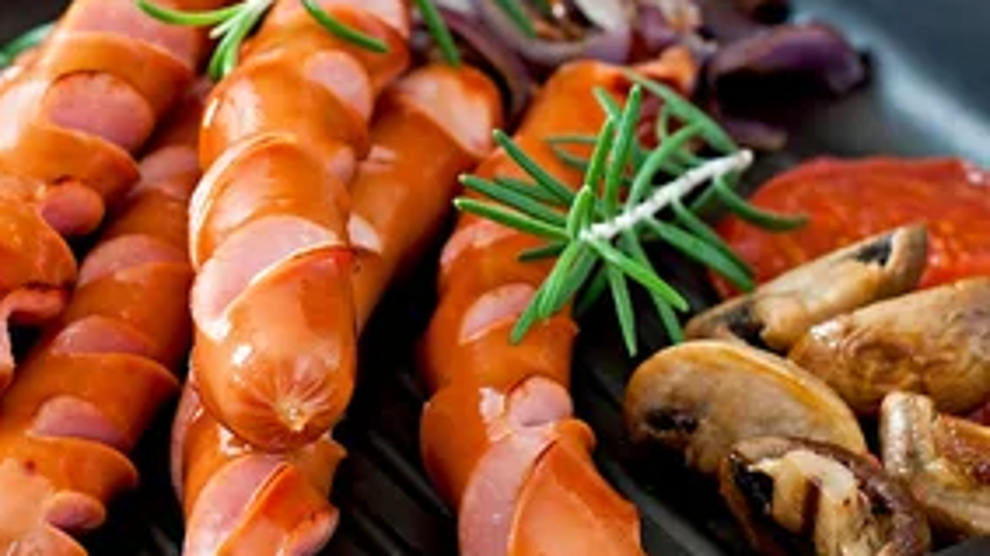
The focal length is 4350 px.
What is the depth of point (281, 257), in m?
0.690
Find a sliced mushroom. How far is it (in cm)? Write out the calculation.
Pixel: (729, 400)
Edge pixels: (627, 393), (851, 414)
Apparent size = sqrt((851 - 627)^2 + (414 - 393)^2) = 225 px
True size: about 3.7 cm
Depth = focal length * true size / apparent size = 4350 * 3.7 / 225 = 71.5 cm
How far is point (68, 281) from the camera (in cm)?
71.6
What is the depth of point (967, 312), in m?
0.716
